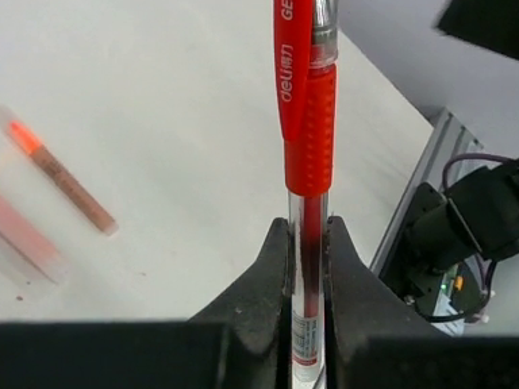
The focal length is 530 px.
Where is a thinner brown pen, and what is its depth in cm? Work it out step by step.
Location: (38, 153)
Endpoints: (9, 122), (113, 232)
Span in pixels = √((113 − 9)² + (232 − 122)²) = 151 px
True span ≈ 10.7 cm
Depth = focal length × true span ÷ span in pixels = 530 × 10.7 ÷ 151 = 37.6 cm
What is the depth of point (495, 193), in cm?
49.0
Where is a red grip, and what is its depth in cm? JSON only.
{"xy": [308, 153], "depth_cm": 11.0}
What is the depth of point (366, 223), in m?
0.569
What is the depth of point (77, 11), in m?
0.468
